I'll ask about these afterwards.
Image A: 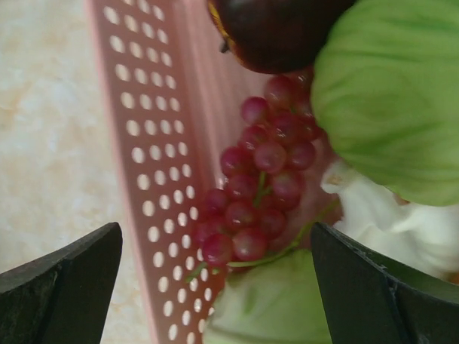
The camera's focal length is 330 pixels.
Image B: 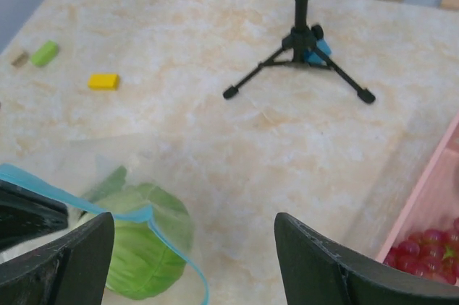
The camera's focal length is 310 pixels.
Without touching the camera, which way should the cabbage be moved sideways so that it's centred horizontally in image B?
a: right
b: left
a: right
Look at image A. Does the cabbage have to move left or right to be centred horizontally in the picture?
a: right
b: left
b: left
